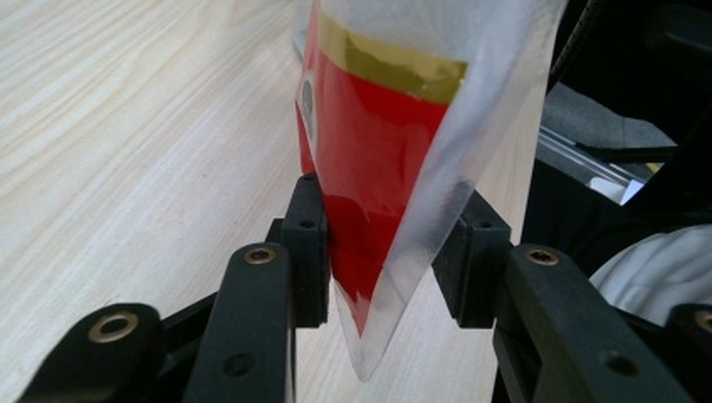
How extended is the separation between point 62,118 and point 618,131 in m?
1.707

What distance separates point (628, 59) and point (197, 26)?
4.155 feet

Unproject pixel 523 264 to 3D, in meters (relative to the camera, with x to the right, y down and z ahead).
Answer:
(0.032, 0.012, 0.070)

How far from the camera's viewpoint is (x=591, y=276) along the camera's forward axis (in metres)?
0.317

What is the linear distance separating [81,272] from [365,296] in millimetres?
141

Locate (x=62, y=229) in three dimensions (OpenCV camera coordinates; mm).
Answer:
(-137, 13, 169)

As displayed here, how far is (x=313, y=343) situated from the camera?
0.563 ft

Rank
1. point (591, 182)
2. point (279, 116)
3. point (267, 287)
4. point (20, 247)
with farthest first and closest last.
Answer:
1. point (591, 182)
2. point (279, 116)
3. point (20, 247)
4. point (267, 287)

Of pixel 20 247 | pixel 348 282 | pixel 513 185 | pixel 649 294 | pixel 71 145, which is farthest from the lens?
pixel 649 294

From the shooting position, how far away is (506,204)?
24.4 cm

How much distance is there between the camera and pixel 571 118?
4.445 ft

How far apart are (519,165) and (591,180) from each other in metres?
1.045

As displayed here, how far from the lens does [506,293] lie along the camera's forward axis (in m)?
0.075

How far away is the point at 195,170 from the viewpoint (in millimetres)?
200

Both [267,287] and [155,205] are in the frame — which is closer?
[267,287]

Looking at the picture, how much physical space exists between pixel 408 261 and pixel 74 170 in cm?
18.7

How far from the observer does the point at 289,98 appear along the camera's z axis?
24.2 cm

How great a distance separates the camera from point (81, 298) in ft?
0.516

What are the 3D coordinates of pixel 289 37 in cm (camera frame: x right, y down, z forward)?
(-4.9, -12.2, 27.1)

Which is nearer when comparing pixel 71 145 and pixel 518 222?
pixel 71 145

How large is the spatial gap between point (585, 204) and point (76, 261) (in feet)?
1.347

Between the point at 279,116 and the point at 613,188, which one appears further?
the point at 613,188

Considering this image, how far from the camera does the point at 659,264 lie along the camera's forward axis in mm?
300
